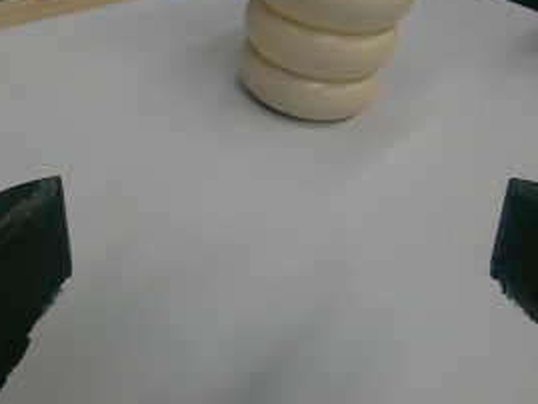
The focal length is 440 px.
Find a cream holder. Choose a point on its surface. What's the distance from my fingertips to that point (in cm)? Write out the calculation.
Where the fingertips would meet: at (278, 192), depth ~ 11.4 cm
Cream holder: at (325, 11), depth ~ 24.2 cm
Ahead = object depth - fingertip depth = 24.2 - 11.4 = 12.8 cm
Right of the fingertips ~ 3.7 cm
Down from the fingertips ~ -9.3 cm
Straight-line distance = sqrt(ahead**2 + right**2 + down**2) = sqrt(12.8**2 + 3.7**2 + (-9.3)**2) = 16.2 cm
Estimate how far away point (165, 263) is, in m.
0.202
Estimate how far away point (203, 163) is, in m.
0.255
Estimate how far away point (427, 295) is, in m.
0.211
